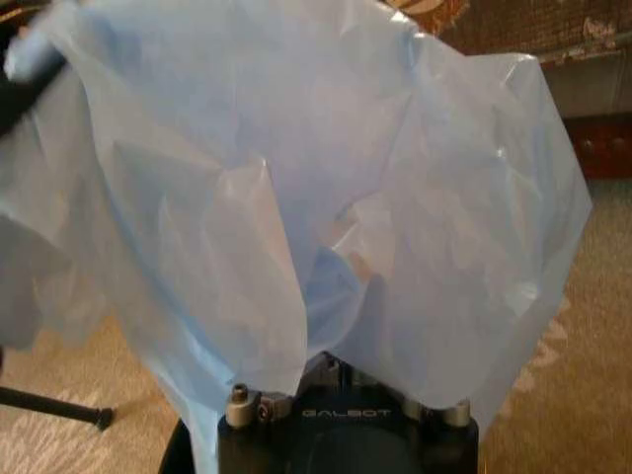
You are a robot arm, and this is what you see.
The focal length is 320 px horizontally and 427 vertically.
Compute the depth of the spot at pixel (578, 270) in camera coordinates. 543 millimetres
